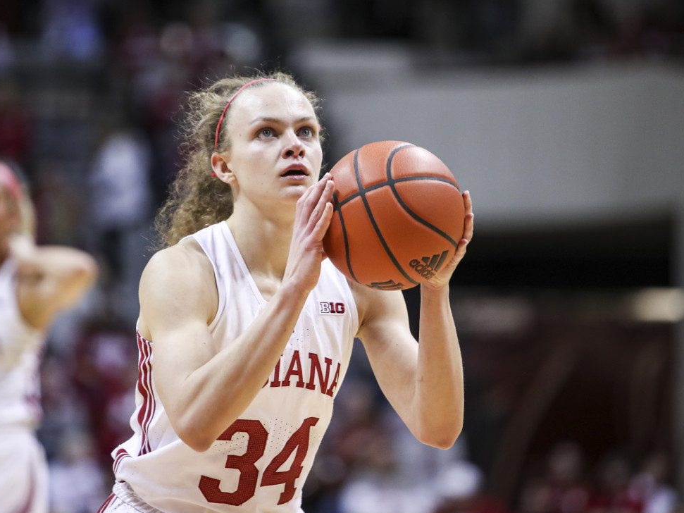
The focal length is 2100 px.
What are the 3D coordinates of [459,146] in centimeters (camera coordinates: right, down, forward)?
(150, -140, 2680)

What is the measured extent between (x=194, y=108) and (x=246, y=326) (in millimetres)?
1432

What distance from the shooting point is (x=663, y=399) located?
1042 inches

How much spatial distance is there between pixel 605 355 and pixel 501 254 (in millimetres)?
4109

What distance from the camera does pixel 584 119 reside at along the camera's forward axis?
82.8ft

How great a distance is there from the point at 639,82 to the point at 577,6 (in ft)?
23.8

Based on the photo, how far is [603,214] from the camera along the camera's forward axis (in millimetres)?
25695

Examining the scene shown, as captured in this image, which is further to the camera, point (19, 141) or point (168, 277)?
point (19, 141)

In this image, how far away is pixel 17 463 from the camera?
10.3 m

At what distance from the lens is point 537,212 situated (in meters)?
26.3

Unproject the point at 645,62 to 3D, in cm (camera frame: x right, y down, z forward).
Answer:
(358, -229, 2479)

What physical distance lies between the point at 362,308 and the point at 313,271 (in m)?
1.20

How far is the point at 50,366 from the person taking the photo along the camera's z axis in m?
19.4

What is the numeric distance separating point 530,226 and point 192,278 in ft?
71.7

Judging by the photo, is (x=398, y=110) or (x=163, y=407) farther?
(x=398, y=110)

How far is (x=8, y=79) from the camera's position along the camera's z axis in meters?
25.4

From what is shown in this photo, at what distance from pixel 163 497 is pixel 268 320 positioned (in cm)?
92

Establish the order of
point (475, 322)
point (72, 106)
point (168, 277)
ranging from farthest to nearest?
1. point (475, 322)
2. point (72, 106)
3. point (168, 277)

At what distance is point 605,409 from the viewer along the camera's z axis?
28.1 m

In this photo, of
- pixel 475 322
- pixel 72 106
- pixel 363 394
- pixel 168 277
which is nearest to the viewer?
pixel 168 277

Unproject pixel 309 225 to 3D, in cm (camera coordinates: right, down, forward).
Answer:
(-8, -8, 541)

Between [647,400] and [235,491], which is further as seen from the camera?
[647,400]

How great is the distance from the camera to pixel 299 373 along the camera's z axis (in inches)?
235
